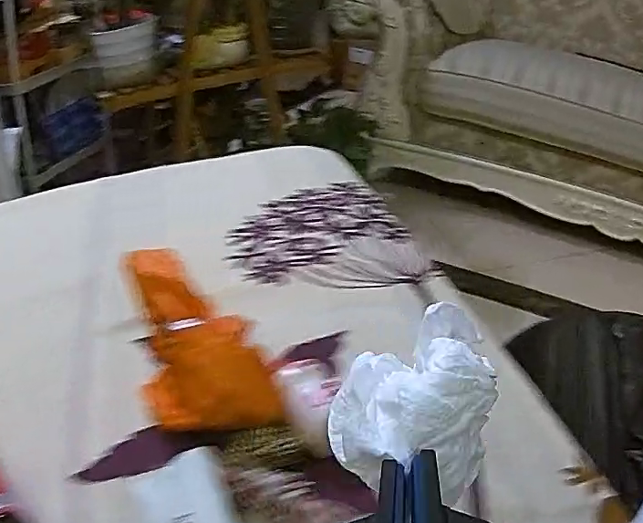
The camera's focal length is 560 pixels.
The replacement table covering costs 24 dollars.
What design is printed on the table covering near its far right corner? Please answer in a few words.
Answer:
A purple flower head
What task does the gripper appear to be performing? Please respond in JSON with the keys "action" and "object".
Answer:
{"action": "holding", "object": "crumpled white tissue or bag"}
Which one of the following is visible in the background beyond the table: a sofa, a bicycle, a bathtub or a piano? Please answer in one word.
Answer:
Sofa
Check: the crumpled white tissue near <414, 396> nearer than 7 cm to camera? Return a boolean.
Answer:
False
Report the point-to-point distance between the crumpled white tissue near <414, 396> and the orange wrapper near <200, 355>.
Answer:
Roughly 9.0 cm.
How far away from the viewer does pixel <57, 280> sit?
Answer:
Roughly 30.2 cm.
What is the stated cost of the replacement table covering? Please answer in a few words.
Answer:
24 dollars
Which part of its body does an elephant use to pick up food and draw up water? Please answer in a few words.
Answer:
Its trunk
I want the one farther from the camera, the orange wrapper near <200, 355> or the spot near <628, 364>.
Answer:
The spot near <628, 364>.
